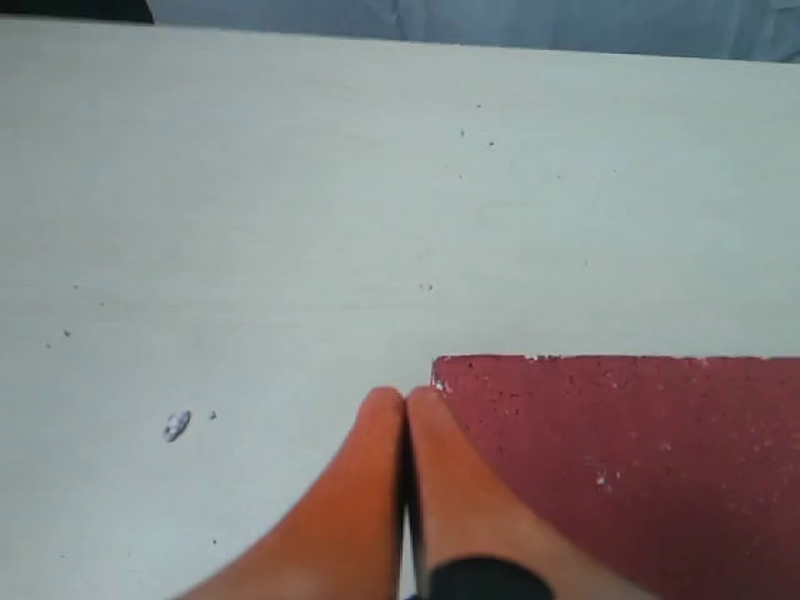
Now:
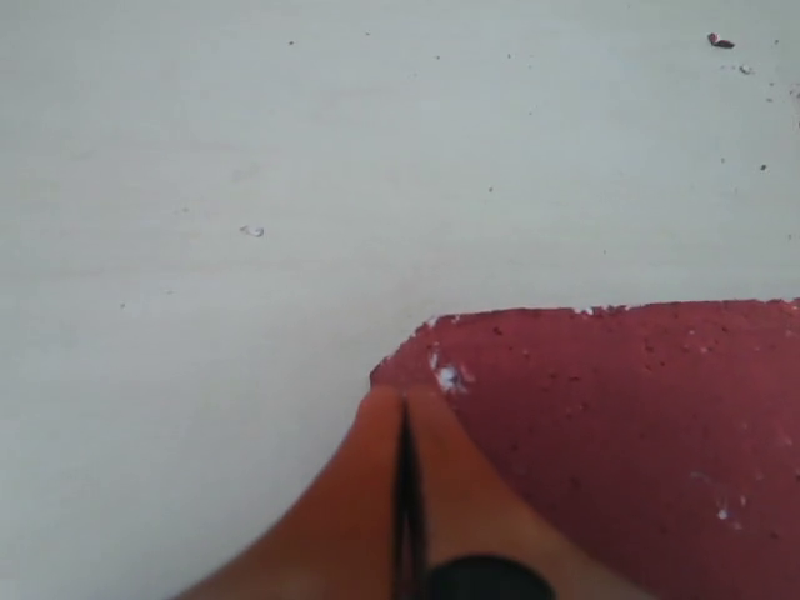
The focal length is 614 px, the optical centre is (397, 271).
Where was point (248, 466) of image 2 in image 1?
hidden
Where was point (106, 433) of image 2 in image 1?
[325, 402]
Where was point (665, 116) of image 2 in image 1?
[728, 214]
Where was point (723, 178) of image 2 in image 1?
[777, 261]
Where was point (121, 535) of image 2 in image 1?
[329, 452]
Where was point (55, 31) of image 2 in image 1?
[315, 195]
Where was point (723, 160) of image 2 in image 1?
[780, 247]
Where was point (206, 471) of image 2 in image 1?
hidden
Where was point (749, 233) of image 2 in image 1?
[794, 305]
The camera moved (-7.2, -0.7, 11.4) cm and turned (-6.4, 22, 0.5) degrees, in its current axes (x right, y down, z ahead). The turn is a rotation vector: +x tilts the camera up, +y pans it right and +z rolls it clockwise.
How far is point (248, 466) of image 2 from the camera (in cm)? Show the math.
Match in image 1: hidden, so can't triangulate
Depth ≈ 15.3 cm
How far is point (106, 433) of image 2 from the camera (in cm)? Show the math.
Match in image 1: (325, 402)
Lens distortion: small
Corrected for the turn = (325, 402) rotated by (6.4, -22, -0.5) degrees = (66, 345)
Parallax in y = 345 − 433 = -88 px
Pixels from centre = 345 − 271 = 74 px
Depth = (focal length × move down − pixels from centre × move ahead) / parallax = (614 × (-0.7) − 74 × 11.4) / (-88) = (-429.8 − 843.6) / (-88) = -1273.4 / (-88) = 14.5 cm
